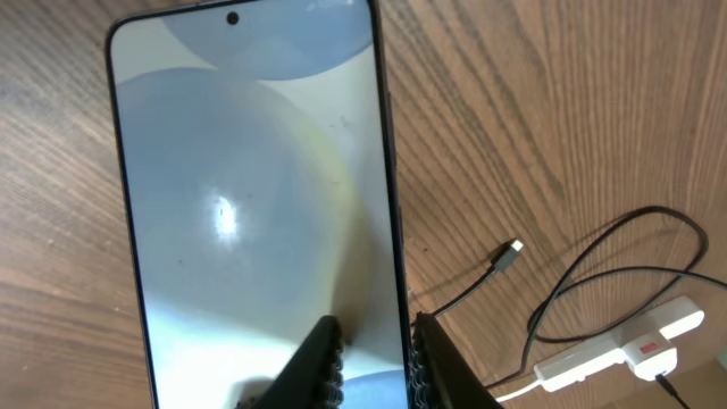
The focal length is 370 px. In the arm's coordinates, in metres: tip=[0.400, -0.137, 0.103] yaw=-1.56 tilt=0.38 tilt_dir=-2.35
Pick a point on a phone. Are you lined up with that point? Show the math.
Phone: pixel (248, 78)
Spot straight below the gripper: (361, 335)
Error right in the image ≈ -0.016 m
Error up in the image ≈ 0.056 m
Image right, in the arm's axes = (cos(yaw), sin(yaw)) = (cos(-1.56), sin(-1.56)) = (0.011, -1.000)
Image up, in the arm's axes = (-sin(yaw), cos(yaw)) = (1.000, 0.011)
Move = error right * image right + error up * image up = -0.016 * (0.011, -1.000) + 0.056 * (1.000, 0.011) = (0.056, 0.017) m
Target = tip + move = (0.400, -0.137) + (0.056, 0.017) = (0.456, -0.120) m
Length of the move = sqrt(0.056^2 + 0.017^2) = 0.059 m
Lined up (within 0.02 m)? 0.059 >= 0.02, so no
